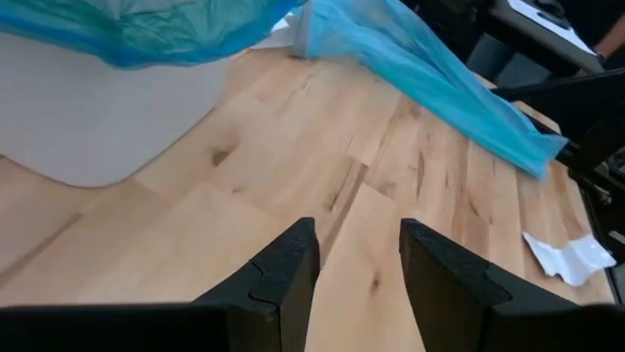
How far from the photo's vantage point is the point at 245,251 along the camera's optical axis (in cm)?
28.9

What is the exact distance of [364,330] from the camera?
0.282 meters

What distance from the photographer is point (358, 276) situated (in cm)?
31.3

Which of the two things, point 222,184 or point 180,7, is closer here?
point 180,7

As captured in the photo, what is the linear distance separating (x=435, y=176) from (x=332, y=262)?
8.66 inches

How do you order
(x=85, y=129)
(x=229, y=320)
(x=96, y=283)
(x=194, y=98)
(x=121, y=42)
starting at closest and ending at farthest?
(x=229, y=320), (x=121, y=42), (x=96, y=283), (x=85, y=129), (x=194, y=98)

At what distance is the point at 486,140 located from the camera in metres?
0.558

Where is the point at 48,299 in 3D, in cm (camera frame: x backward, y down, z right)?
(-22.0, 7.6, -16.2)

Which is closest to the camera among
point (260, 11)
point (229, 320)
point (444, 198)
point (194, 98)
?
point (229, 320)

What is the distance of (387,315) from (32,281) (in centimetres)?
25.6

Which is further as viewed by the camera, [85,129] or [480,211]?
[480,211]

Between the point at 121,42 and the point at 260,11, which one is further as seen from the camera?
the point at 260,11

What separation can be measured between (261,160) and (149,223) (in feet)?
0.406

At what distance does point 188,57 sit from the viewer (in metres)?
0.181

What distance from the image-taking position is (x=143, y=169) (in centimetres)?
30.3

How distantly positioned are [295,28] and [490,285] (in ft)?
1.661

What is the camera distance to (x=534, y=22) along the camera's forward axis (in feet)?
3.131

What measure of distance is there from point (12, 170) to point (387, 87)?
48.2 cm

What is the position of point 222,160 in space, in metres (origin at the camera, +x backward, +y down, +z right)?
(-0.341, -0.015, -0.086)

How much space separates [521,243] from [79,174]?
19.05 inches

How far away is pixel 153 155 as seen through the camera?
0.316 meters

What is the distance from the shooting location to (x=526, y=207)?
496 mm

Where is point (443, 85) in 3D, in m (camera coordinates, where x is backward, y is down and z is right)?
(-0.576, -0.152, 0.220)
